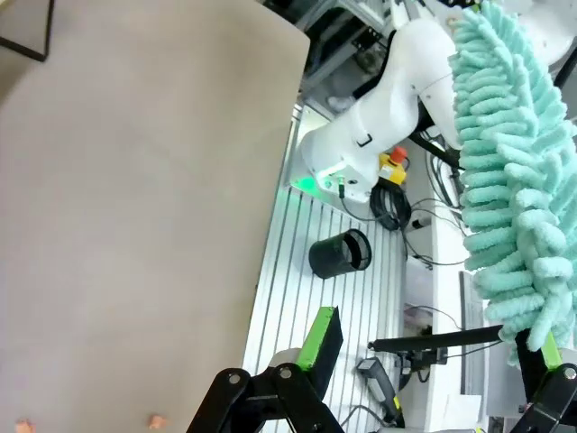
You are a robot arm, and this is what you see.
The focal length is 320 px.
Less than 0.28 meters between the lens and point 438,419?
no
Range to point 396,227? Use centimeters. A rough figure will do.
Maybe 87 centimeters.
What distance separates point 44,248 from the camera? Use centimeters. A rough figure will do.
24 centimeters from the camera.
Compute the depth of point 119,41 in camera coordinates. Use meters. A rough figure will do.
Close to 0.32 meters.
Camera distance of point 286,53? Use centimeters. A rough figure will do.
51 centimeters.
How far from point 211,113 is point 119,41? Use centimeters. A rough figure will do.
Straight line: 16 centimeters.
